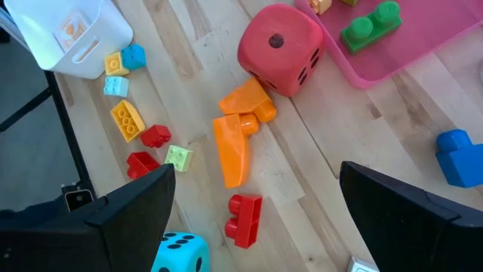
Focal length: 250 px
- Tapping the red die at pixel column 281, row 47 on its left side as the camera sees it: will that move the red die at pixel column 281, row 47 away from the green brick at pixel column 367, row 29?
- no
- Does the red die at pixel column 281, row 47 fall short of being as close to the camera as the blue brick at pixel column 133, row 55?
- no
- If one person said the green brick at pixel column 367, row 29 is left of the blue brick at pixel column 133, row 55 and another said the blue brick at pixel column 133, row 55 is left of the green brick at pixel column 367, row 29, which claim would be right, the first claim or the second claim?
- the second claim
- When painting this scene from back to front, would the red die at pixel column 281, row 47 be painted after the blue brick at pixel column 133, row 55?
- yes
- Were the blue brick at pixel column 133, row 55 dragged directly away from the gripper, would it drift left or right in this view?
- left
